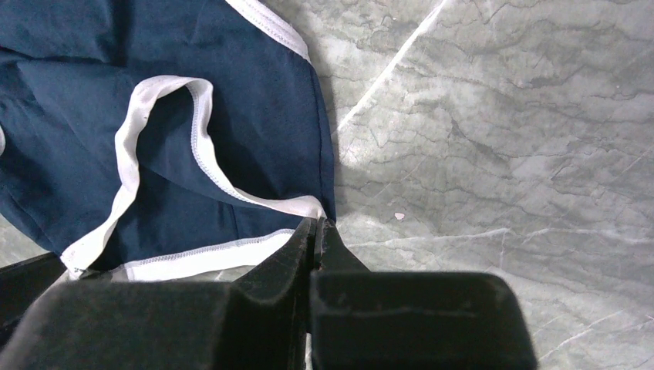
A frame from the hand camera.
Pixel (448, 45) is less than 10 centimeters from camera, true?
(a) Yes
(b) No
b
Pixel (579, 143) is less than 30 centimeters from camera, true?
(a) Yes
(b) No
a
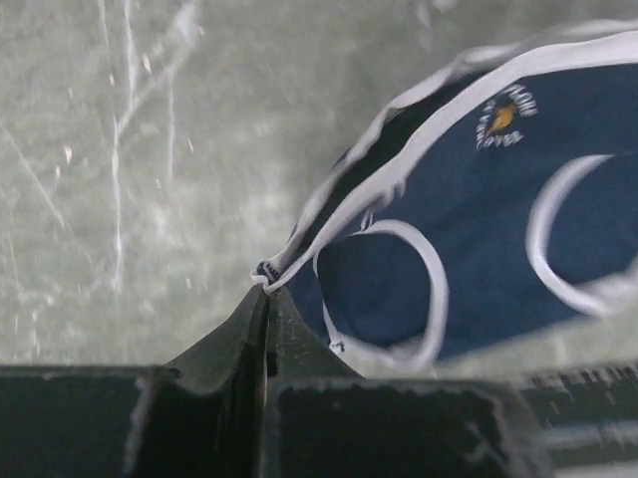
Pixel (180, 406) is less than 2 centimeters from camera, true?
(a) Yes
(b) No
b
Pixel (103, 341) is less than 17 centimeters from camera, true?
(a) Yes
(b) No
b
